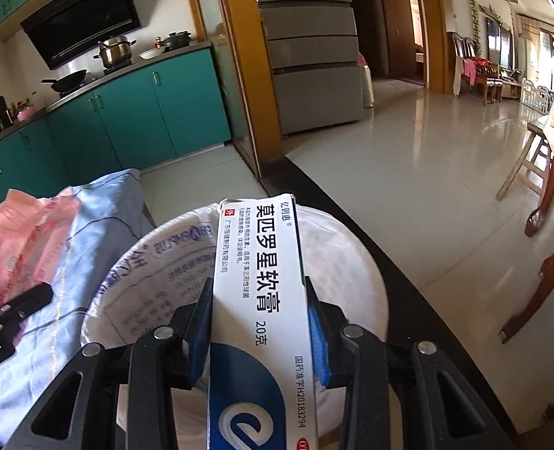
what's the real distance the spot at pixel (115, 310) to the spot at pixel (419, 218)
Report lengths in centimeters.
106.8 cm
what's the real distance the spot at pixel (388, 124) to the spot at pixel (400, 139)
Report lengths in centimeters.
34.8 cm
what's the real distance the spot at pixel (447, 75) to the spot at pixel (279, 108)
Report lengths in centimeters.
302.5 cm
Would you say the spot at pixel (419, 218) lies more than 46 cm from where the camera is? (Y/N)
Y
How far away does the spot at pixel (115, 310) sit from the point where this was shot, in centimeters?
21.4 cm
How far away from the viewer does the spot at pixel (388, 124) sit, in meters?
1.814 m
